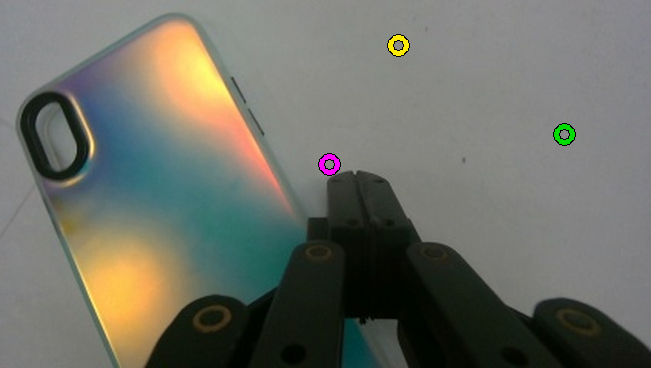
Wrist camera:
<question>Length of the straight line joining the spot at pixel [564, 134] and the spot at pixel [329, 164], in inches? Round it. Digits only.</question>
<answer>3</answer>
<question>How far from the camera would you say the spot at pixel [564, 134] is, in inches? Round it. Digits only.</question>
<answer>4</answer>
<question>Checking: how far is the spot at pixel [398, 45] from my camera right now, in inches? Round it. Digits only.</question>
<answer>5</answer>
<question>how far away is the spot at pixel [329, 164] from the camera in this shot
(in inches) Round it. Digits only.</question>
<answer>5</answer>
